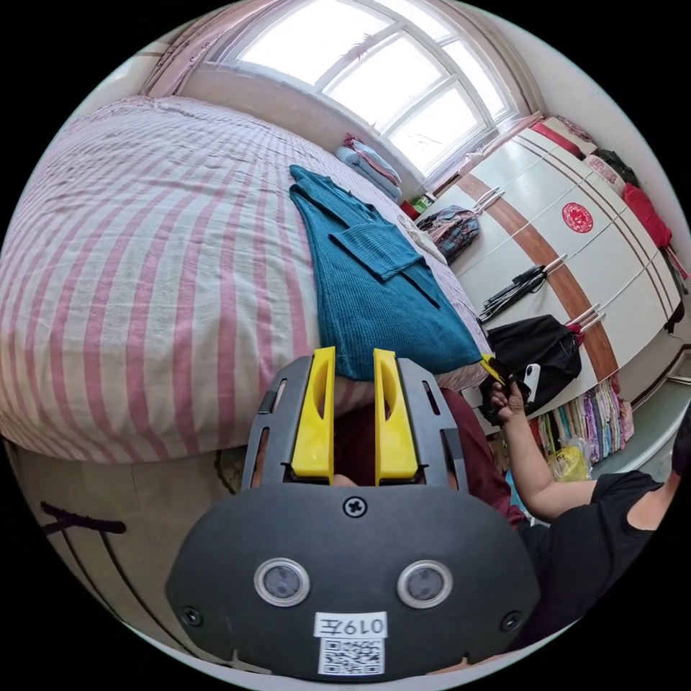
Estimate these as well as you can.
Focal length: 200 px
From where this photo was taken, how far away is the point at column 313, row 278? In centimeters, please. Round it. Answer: 31 centimeters.
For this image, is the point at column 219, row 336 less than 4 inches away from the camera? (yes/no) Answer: No.
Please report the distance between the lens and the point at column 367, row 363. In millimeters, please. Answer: 280 millimeters.
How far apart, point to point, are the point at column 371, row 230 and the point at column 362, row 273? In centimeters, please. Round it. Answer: 31 centimeters.
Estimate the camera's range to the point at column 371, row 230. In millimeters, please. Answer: 603 millimeters.
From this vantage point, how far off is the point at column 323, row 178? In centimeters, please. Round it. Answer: 68 centimeters.
